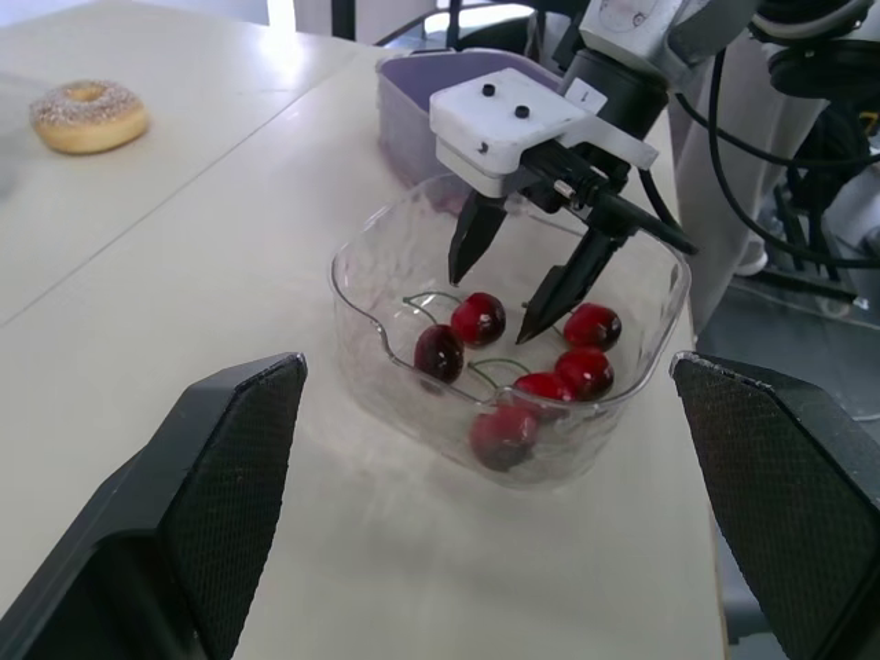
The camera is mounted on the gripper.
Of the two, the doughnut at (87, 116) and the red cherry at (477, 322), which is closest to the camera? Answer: the red cherry
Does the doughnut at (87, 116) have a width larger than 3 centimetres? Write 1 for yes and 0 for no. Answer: 1
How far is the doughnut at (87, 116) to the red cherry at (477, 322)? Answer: around 36.8 centimetres
